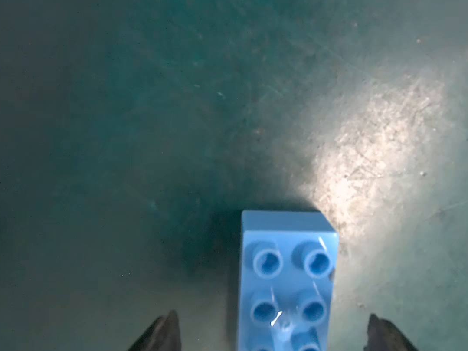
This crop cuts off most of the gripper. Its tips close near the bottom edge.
distance from fingertips to the light blue brick near (285, 280) (metres) = 0.018
